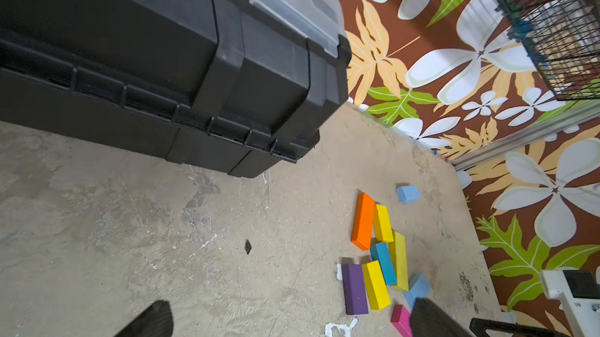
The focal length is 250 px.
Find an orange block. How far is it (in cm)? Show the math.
Position in the image: (365, 203)
Endpoints: (360, 248), (367, 195)
Size in pixels = √((367 − 360)² + (248 − 195)²) = 53 px
True size ≈ 9.1 cm
Depth = focal length × true size / size in pixels = 250 × 9.1 / 53 = 42.9 cm
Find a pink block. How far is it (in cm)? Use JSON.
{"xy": [400, 314], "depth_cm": 38.0}
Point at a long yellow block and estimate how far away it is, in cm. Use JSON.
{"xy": [383, 225], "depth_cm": 43.4}
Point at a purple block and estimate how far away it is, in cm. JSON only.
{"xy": [353, 276], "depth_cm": 35.0}
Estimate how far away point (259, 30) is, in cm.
15.8
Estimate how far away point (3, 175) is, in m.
0.194
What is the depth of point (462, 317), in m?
0.503
